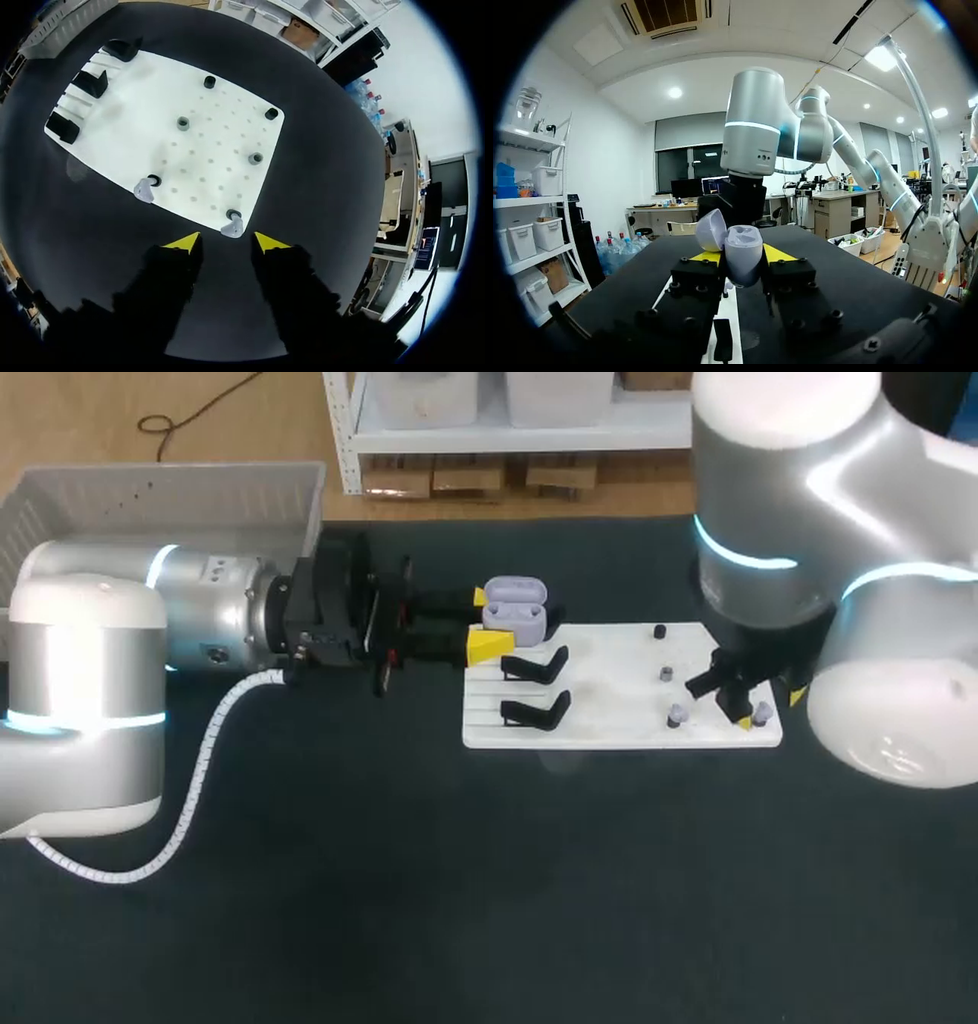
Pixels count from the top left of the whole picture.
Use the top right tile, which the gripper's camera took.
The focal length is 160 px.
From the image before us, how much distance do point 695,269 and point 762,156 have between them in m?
0.20

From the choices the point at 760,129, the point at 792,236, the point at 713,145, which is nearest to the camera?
the point at 760,129

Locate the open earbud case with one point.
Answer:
(738, 245)

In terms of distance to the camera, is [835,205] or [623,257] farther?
[835,205]

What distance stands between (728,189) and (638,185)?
307.1cm

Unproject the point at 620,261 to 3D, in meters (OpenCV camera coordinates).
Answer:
(-1.285, 0.799, 1.167)

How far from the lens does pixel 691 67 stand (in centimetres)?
149.1

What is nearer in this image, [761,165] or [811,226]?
[761,165]

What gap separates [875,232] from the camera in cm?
128.7

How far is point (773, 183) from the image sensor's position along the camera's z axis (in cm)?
300.4

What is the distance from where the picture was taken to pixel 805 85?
6.613ft

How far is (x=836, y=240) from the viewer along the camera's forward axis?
57.73 inches

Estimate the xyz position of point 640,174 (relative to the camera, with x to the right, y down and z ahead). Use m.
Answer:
(-2.031, -0.222, 2.694)

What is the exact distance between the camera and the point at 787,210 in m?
2.72

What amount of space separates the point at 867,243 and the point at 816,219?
0.78m

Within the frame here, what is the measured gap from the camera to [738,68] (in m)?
1.66

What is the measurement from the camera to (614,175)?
6.239ft

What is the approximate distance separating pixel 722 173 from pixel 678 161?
0.94 m
